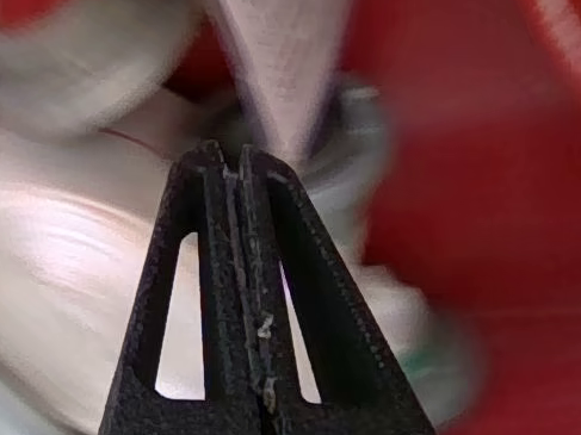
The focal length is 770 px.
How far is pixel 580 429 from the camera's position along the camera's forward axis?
52.9cm

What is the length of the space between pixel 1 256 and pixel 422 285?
298 millimetres

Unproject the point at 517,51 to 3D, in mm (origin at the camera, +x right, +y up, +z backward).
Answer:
(109, 82, -401)

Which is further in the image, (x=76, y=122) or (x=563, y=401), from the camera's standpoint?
(x=563, y=401)

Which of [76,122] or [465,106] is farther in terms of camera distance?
[465,106]

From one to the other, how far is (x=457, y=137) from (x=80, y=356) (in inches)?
10.02

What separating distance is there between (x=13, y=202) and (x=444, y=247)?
11.49 inches

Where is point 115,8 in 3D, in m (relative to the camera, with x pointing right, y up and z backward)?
(-0.069, 0.082, -0.295)

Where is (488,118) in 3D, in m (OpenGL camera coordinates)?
(0.104, 0.054, -0.439)

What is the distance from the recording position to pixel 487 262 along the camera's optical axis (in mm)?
542

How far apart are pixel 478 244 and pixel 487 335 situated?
86 mm

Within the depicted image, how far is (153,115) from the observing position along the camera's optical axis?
38.7cm

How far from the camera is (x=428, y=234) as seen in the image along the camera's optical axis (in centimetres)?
52.3

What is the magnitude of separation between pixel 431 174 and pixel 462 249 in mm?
77

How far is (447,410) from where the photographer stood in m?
0.55

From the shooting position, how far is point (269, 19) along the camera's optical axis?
9.28 inches

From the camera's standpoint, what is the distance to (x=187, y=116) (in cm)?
39.8

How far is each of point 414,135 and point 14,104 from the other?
0.765 feet

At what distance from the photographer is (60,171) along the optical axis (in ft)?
1.17

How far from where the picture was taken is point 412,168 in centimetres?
47.6
